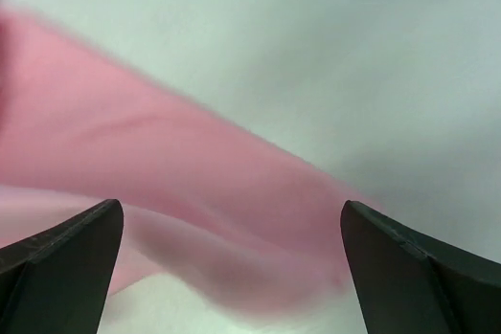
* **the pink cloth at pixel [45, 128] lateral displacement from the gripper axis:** left by 13.3 centimetres
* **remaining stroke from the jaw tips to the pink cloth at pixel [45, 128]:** 11.0 centimetres
